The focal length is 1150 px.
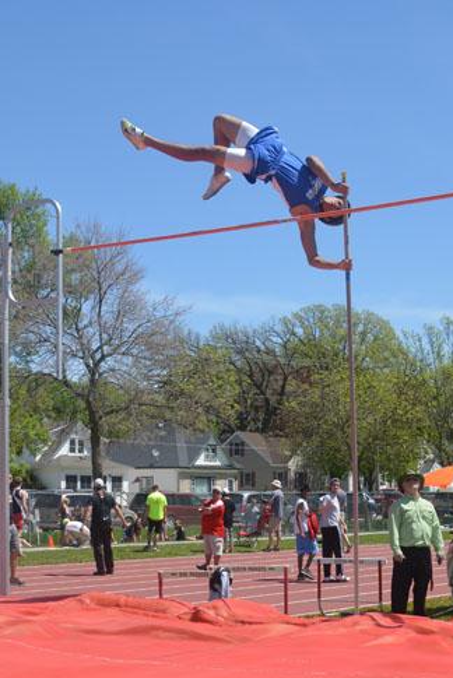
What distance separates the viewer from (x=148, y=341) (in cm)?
3757

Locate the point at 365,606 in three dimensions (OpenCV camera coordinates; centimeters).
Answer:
(170, 326, 1382)

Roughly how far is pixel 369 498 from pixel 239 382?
2259 cm

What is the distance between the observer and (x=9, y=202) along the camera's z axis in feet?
179

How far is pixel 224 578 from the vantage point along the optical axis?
10762 mm

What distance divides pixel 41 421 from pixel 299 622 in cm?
4268

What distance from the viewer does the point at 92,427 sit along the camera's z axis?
121 ft

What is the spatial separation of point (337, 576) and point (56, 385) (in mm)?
25128

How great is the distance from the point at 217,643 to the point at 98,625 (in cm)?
86

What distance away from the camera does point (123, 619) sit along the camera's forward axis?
6.57m

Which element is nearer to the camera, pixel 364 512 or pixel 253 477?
pixel 364 512

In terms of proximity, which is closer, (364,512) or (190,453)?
(364,512)

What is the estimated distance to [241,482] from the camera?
71547mm

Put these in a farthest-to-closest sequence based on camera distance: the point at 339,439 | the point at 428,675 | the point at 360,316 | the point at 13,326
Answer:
the point at 360,316
the point at 339,439
the point at 13,326
the point at 428,675

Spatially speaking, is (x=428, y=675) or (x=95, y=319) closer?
(x=428, y=675)

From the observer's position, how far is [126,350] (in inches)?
1481

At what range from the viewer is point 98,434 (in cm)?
3679

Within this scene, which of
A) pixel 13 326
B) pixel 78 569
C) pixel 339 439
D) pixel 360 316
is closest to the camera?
pixel 78 569

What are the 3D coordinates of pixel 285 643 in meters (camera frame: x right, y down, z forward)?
(0.29, 1.51, 5.59)

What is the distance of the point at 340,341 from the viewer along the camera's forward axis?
205 ft

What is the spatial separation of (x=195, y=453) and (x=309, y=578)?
161 feet

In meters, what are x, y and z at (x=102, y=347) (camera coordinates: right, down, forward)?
(-3.97, 0.29, 37.48)

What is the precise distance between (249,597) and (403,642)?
34.8 feet
